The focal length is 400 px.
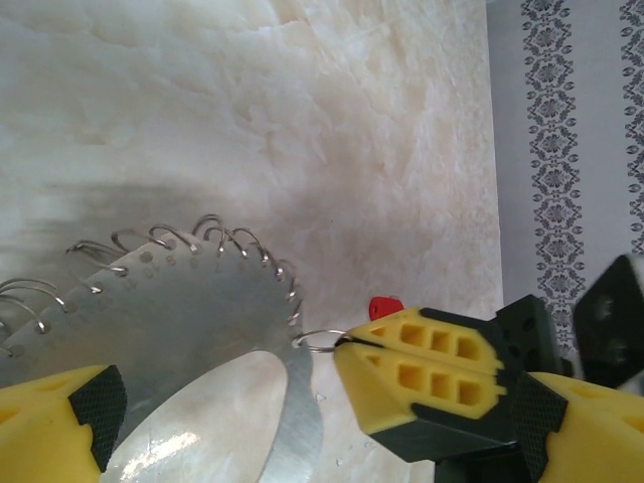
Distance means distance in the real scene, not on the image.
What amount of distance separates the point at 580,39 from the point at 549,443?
77.1cm

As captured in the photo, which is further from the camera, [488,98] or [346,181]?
[488,98]

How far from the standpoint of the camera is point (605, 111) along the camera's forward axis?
2.033 ft

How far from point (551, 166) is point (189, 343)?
2.277 ft

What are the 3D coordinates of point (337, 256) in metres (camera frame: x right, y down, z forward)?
(0.016, 0.008, 0.286)

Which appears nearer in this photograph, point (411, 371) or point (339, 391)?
point (411, 371)

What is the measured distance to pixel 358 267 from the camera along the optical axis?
0.31m

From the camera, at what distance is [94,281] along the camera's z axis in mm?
146

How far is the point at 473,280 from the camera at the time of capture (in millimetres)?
523

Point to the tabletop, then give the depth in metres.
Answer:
(352, 121), 0.309 metres

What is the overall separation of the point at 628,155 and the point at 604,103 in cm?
9.2

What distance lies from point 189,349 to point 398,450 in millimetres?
103

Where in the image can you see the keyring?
[192, 246]

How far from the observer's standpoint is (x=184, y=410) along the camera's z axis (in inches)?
7.29

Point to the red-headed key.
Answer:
[384, 307]

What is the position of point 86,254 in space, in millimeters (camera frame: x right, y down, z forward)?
(-90, 4, 154)

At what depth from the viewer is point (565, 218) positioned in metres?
0.66

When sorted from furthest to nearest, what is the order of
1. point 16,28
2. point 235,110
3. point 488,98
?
1. point 488,98
2. point 235,110
3. point 16,28

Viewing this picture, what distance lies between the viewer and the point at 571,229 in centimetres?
65.5

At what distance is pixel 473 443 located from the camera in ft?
0.48
